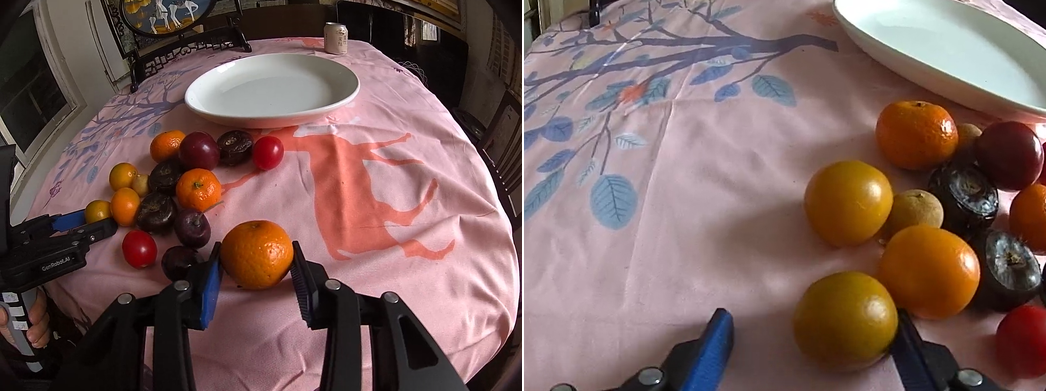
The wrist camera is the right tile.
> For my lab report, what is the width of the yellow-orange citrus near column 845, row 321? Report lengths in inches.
1.4 in.
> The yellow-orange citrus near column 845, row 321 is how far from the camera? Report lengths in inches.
3.8 in.
